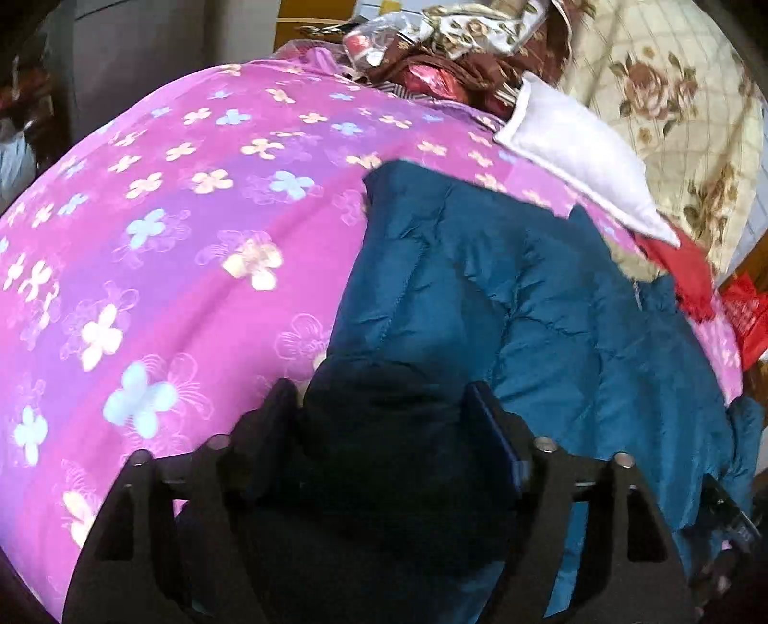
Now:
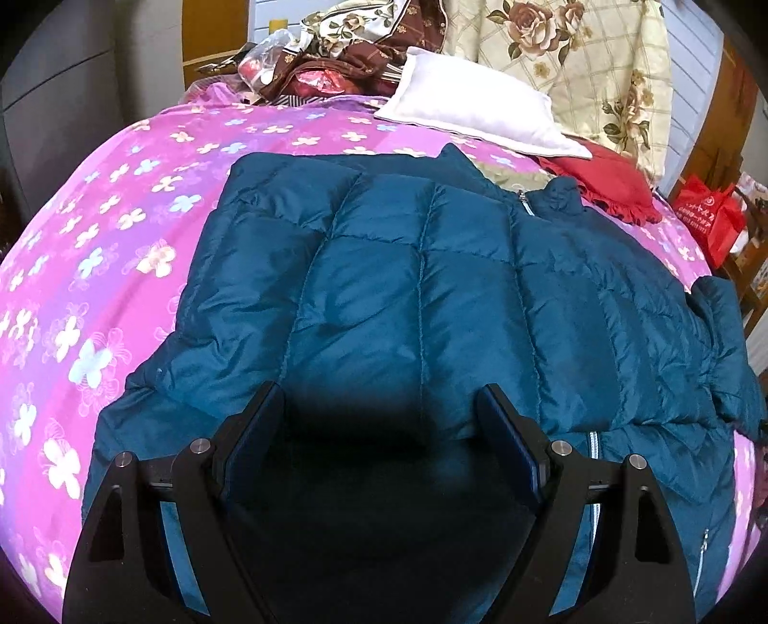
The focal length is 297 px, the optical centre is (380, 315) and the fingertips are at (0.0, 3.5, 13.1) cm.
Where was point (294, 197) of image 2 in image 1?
[484, 253]
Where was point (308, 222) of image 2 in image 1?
[496, 291]
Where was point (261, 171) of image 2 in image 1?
[428, 195]
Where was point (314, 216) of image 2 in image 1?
[501, 285]
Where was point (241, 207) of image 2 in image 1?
[424, 249]
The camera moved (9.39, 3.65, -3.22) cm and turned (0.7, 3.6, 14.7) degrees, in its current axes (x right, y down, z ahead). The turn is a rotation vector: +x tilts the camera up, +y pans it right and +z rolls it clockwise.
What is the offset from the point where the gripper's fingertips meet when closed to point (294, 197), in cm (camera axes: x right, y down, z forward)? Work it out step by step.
Match in image 1: (484, 253)
Lens distortion: too large to triangulate
Estimated depth: about 17.8 cm
Right of the camera: about -5.6 cm
Down from the camera: about -7.7 cm
From the fingertips = (right, down, depth) - fingertips = (-5.6, -7.7, 17.8) - (0.0, 3.5, 13.1) = (-5.6, -11.2, 4.7) cm
If I closed now, would that point be between the fingertips? no
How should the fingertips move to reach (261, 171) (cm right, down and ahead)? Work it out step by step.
Match in image 1: (428, 195)
Lens distortion: too large to triangulate
Estimated depth: about 19.3 cm
Right of the camera: about -9.1 cm
Down from the camera: about -11.0 cm
From the fingertips = (right, down, depth) - fingertips = (-9.1, -11.0, 19.3) - (0.0, 3.5, 13.1) = (-9.1, -14.5, 6.2) cm
If I closed now, would that point be between the fingertips? no
